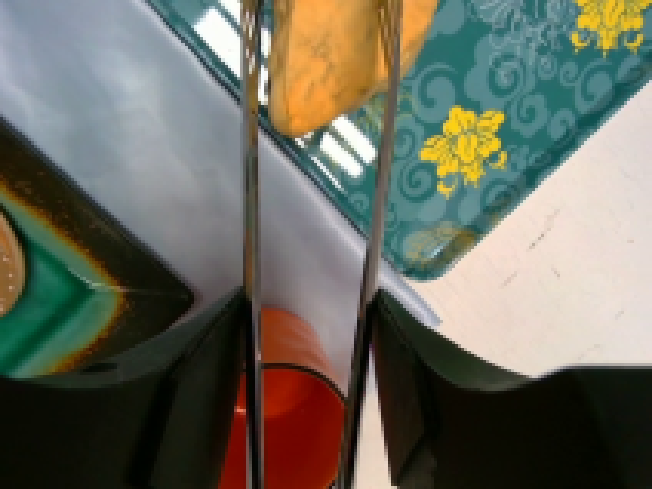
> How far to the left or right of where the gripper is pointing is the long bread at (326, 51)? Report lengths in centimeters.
Probably 0.6 cm right.
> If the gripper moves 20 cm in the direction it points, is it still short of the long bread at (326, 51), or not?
no
